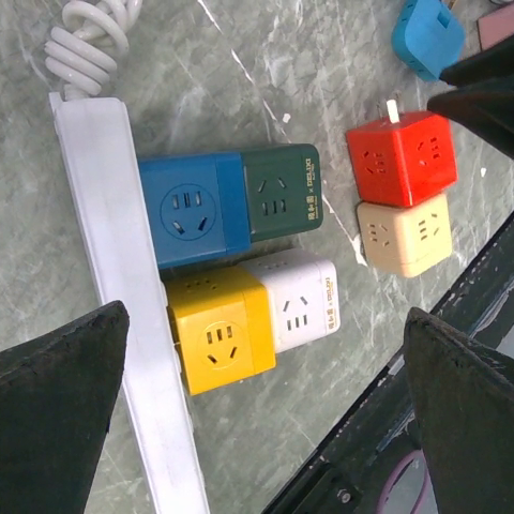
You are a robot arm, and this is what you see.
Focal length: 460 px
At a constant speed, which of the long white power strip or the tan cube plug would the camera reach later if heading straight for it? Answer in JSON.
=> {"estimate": "the tan cube plug"}
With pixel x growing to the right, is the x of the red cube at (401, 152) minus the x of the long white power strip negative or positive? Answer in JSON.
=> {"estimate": "positive"}
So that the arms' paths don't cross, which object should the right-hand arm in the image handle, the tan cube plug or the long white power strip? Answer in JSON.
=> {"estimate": "the tan cube plug"}
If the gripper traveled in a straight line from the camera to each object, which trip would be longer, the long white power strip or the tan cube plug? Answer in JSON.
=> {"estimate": "the tan cube plug"}
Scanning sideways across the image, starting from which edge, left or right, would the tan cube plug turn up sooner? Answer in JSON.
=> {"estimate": "right"}
